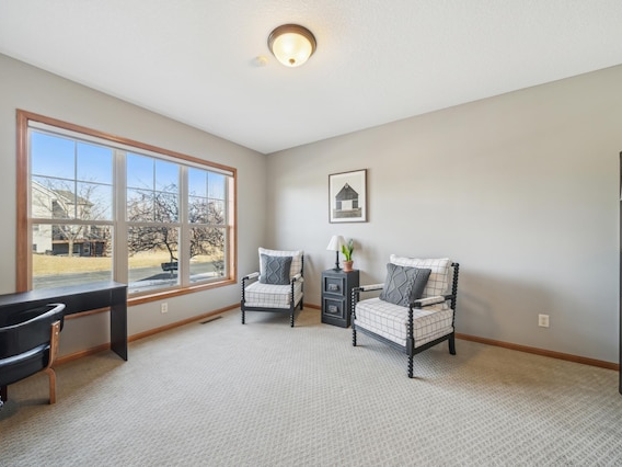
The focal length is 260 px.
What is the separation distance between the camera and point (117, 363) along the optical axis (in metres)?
2.43

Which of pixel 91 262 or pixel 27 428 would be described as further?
pixel 91 262

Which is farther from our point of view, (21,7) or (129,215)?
(129,215)

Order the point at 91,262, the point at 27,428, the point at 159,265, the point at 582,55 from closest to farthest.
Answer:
the point at 27,428 → the point at 582,55 → the point at 91,262 → the point at 159,265

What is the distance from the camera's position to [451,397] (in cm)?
194

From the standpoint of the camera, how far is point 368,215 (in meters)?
3.67

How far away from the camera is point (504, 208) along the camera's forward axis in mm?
2773

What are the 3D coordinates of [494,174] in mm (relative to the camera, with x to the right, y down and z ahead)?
(1956, -625, 2818)

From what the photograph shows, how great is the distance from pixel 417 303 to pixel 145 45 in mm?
3036

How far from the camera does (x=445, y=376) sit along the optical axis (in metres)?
2.22

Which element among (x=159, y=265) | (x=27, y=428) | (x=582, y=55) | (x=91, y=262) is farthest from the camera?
(x=159, y=265)

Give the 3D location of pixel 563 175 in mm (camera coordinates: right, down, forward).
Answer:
(2384, -543, 2501)

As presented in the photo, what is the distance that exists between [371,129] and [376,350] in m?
2.80

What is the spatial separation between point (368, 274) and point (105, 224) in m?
3.22

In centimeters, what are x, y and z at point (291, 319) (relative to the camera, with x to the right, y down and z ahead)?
(-25, 110, 335)

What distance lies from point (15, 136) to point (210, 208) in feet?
6.80

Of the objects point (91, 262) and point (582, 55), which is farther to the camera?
point (91, 262)

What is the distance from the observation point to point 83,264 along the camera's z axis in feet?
8.83

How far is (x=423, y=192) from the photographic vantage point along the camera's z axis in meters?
3.25

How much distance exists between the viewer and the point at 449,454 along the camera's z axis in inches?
57.1

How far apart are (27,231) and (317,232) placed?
3193mm

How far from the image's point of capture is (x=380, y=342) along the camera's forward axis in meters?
2.75

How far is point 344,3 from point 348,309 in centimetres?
297
